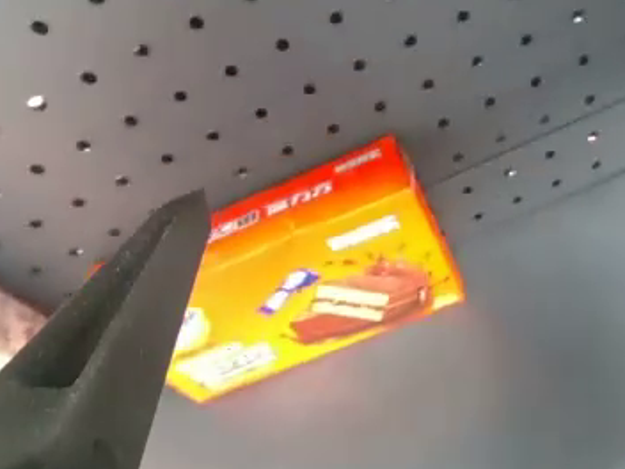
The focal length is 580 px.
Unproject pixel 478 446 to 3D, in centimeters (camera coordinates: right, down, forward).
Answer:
(8.2, 10.4, 27.6)

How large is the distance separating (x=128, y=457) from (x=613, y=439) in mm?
236

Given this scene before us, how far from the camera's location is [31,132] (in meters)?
0.261

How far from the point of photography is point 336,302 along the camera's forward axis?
313mm

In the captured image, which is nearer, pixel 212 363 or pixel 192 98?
pixel 192 98

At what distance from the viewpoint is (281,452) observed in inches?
12.66

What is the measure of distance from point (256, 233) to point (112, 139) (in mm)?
74

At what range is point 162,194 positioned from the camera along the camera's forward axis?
0.295m

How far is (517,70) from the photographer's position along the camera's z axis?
27.2cm

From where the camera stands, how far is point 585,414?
0.262 m

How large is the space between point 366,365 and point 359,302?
41 millimetres

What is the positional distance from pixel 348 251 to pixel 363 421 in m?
0.096

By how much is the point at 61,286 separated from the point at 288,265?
5.06 inches

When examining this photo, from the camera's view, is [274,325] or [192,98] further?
[274,325]

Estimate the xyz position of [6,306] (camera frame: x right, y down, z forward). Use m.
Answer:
(-0.152, 0.036, 0.313)

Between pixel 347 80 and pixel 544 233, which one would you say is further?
pixel 544 233

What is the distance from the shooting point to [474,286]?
0.330 meters

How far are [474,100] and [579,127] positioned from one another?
6.6cm

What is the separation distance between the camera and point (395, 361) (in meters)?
0.324

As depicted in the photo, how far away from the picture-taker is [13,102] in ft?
0.820

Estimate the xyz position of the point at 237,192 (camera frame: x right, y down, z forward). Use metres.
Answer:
(-0.037, -0.021, 0.302)
